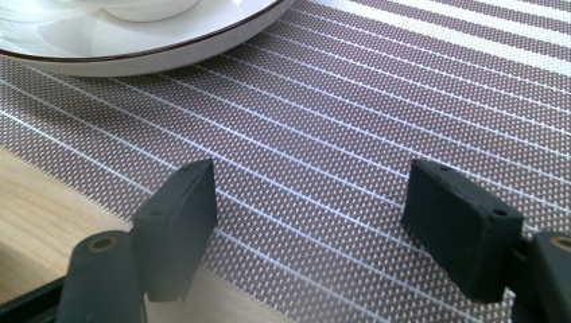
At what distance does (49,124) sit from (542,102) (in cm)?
22.2

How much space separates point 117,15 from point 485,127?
0.188m

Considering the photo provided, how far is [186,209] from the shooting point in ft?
0.232

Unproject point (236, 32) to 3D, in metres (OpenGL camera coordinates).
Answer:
(-0.019, 0.050, -0.114)

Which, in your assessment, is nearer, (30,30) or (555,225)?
(555,225)

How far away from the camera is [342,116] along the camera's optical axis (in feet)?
0.423

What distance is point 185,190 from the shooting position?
0.238ft

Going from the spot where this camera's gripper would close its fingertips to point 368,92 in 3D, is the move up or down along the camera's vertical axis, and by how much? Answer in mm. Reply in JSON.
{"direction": "up", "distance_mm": 38}

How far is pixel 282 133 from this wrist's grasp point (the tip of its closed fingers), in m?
0.024

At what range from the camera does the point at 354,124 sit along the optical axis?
0.127 meters

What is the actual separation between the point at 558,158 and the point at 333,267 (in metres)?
0.103

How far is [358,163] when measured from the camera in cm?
11.7

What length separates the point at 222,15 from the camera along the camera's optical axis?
15.8cm

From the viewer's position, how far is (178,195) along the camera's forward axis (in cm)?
7.1

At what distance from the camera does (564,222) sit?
0.104 metres

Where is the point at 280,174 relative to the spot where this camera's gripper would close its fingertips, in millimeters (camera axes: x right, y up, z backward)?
(-10, 1, -3)

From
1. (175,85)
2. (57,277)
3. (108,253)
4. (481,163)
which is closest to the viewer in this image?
(108,253)

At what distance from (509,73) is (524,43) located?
0.027 metres

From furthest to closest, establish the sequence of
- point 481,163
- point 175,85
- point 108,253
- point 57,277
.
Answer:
point 175,85
point 481,163
point 57,277
point 108,253

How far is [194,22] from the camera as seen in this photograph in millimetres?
156

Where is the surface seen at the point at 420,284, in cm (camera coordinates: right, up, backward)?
(4.4, -4.0, -9.5)

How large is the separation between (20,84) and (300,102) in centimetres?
13.6

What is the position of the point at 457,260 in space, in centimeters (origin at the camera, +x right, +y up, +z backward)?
(4.2, -2.4, -7.0)

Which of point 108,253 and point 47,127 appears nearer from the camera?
point 108,253

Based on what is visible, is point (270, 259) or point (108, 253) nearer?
point (108, 253)

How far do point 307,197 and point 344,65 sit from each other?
73mm

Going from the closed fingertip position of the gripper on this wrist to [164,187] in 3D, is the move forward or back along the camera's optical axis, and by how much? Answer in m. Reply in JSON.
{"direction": "back", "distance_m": 0.038}
